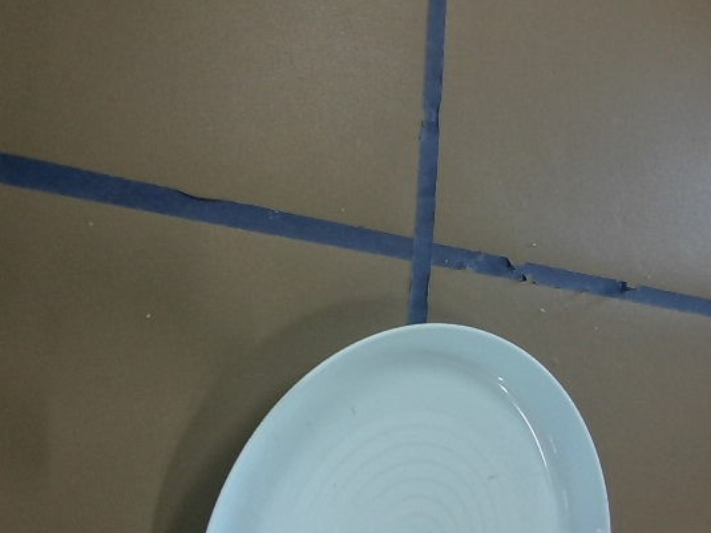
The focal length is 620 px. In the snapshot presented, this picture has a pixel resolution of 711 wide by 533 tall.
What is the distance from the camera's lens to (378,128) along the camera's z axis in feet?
0.869

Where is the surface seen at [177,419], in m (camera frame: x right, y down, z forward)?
(-0.062, 0.053, 0.214)

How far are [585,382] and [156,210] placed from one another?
22.0cm

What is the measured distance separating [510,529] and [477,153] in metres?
0.172

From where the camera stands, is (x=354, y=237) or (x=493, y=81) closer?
(x=354, y=237)

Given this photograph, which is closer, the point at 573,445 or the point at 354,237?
the point at 354,237

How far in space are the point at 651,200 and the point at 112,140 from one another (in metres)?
0.281

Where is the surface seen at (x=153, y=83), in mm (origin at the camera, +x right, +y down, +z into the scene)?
(-72, -65, 222)

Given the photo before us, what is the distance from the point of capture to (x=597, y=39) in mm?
337

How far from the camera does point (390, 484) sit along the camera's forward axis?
247 millimetres

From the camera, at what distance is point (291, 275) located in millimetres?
239

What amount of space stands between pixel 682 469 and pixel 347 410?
21.4cm

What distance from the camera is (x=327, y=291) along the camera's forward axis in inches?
9.68

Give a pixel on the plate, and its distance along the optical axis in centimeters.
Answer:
(412,495), 25.1 centimeters

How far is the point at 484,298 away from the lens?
28.2 centimetres

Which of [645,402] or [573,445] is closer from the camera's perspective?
[573,445]

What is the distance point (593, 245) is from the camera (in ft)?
1.048

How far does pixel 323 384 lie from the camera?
22.6 cm
